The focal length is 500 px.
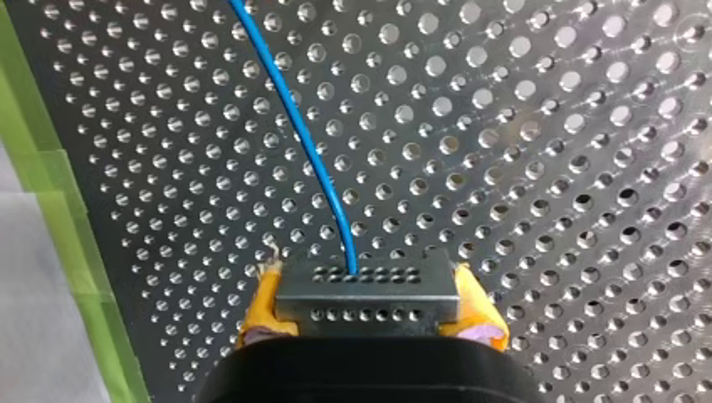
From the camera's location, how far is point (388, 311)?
11.0 cm

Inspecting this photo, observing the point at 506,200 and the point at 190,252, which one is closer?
the point at 506,200

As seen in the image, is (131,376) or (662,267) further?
(131,376)

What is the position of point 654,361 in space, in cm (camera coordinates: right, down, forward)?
(15.8, 7.8, 27.2)

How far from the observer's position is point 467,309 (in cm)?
11.3

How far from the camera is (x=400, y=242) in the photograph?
29.0 cm

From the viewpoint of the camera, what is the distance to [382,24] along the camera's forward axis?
0.826 ft

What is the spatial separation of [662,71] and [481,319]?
179mm

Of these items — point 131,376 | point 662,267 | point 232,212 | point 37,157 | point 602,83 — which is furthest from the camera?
point 131,376

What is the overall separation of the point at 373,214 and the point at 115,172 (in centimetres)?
17.9

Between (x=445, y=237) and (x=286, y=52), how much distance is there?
133mm

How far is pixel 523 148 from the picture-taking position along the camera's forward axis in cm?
25.3

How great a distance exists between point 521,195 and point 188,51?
0.656 feet

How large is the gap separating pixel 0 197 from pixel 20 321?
117 millimetres

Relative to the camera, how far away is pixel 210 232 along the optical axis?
327 millimetres

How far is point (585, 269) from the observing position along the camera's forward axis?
0.873 ft

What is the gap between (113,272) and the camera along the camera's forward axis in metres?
0.365

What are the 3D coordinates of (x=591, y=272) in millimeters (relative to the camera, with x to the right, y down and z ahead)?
(122, 30, 266)

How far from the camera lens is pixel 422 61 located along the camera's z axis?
0.252 metres

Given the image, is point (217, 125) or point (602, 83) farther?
point (217, 125)

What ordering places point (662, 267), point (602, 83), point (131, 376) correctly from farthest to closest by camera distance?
point (131, 376) > point (662, 267) > point (602, 83)

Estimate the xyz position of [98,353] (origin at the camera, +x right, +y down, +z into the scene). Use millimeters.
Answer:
(-205, 109, 402)

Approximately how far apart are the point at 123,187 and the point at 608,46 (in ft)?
0.962
